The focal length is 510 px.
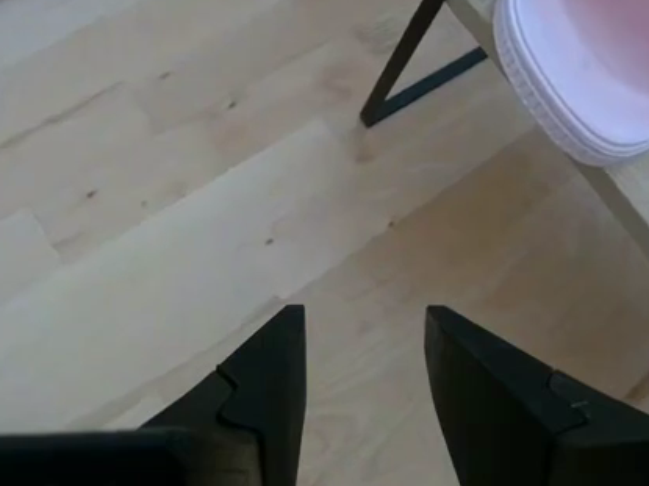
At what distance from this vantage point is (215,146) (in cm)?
34.3

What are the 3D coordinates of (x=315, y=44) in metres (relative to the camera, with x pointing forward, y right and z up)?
(0.375, -0.007, 0.149)

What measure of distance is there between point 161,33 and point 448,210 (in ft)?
0.787

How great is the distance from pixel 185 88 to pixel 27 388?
8.43 inches

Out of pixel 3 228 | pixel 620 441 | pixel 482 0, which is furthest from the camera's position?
pixel 3 228

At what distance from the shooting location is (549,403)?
65 mm

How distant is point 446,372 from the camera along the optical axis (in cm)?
9.2

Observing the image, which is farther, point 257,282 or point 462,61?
point 462,61

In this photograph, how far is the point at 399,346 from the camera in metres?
0.334

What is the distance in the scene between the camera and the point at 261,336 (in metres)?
0.088

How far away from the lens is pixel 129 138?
1.094 feet

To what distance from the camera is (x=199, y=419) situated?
0.061m

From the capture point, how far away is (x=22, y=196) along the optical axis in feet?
1.029

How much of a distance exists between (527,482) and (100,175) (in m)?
0.319

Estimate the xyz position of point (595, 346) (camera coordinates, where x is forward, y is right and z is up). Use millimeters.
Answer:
(358, 191, -73)

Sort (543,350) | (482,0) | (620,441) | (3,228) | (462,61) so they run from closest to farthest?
1. (620,441)
2. (482,0)
3. (3,228)
4. (543,350)
5. (462,61)

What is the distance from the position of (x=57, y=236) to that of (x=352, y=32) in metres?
0.255

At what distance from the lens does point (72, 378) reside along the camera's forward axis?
0.966ft

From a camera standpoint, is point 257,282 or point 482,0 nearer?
point 482,0

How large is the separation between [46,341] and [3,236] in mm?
70

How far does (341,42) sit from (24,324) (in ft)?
0.946

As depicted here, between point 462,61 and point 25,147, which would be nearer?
point 25,147

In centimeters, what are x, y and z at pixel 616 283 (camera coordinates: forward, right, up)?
(37.2, 21.5, -3.0)
